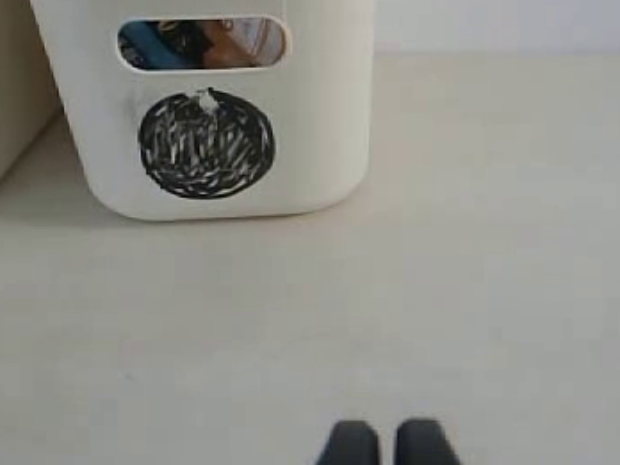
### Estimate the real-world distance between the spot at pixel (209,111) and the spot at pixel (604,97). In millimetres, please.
298

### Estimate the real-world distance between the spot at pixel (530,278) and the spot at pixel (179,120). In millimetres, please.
192

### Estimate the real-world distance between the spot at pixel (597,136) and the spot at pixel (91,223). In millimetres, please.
312

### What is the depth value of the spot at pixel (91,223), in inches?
19.5

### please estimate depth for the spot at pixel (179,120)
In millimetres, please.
446

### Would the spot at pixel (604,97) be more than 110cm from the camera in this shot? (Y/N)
N.

